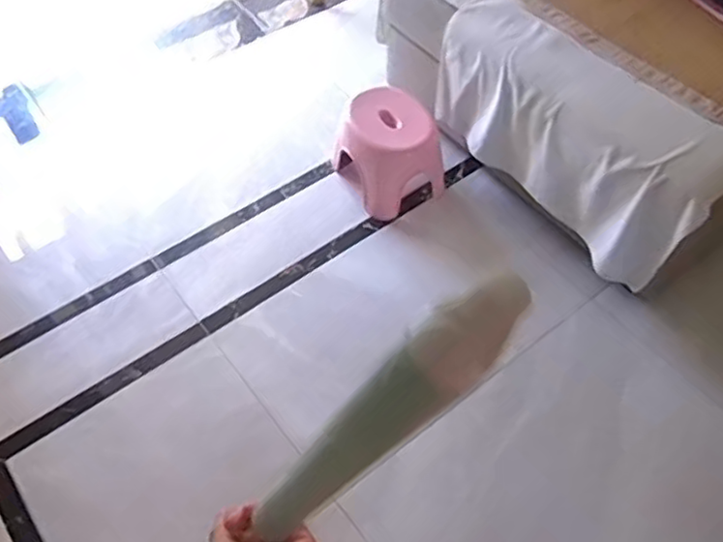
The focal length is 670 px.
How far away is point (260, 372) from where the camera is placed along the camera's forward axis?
1.505 m

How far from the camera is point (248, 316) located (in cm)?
156.2

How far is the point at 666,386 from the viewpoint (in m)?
1.441

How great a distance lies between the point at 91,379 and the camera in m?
1.505

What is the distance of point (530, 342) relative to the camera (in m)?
1.545

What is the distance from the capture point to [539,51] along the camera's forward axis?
1477mm

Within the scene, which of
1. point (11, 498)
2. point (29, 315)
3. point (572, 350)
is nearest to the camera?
point (11, 498)

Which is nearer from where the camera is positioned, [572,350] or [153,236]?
[572,350]

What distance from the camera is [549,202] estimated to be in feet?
5.457

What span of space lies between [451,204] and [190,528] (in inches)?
40.27

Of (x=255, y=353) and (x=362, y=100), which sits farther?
(x=362, y=100)

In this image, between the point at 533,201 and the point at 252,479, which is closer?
the point at 252,479

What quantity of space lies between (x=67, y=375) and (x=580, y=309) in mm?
1171

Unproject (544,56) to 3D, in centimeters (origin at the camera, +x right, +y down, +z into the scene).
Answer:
(40.1, -47.1, 147.2)

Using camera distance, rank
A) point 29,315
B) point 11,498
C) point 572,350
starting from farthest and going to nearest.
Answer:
point 29,315, point 572,350, point 11,498

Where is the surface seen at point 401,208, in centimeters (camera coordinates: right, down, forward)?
(10.5, -16.5, 177.8)

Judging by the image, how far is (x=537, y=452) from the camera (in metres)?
1.430

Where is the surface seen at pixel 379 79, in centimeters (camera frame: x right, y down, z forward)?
(5.9, -61.1, 214.5)

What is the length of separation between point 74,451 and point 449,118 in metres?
1.212

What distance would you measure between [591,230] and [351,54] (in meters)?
1.124

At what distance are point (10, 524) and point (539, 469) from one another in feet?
3.516

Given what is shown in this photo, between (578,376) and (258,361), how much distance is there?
2.335 feet

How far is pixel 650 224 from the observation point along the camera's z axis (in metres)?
1.419
